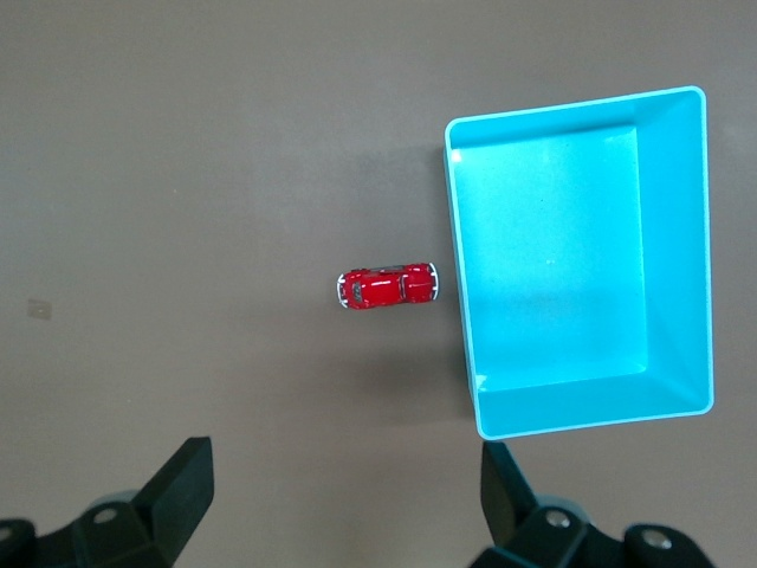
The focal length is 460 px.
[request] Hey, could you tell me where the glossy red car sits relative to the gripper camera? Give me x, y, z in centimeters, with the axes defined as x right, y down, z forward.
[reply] -1.9, 0.4, 50.2
